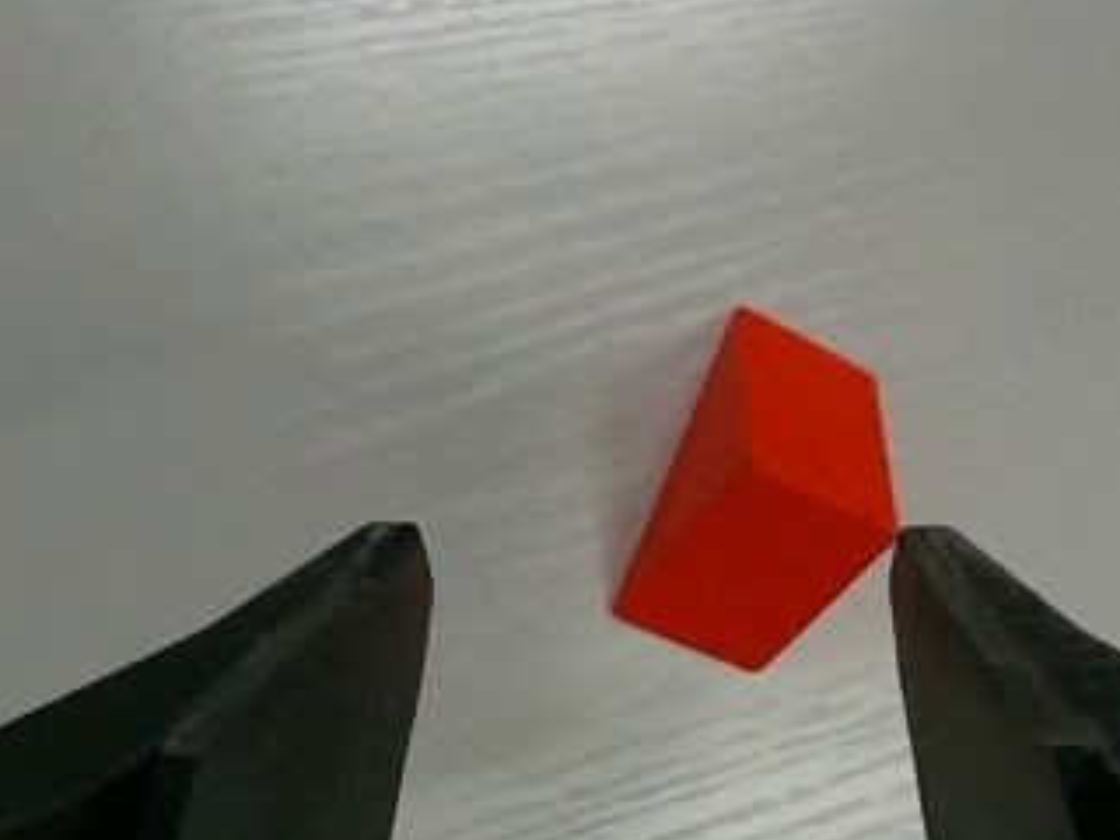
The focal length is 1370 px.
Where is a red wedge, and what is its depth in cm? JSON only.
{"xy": [761, 495], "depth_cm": 17.6}
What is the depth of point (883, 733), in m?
0.205
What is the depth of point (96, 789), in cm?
7.7
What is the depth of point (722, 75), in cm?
19.7
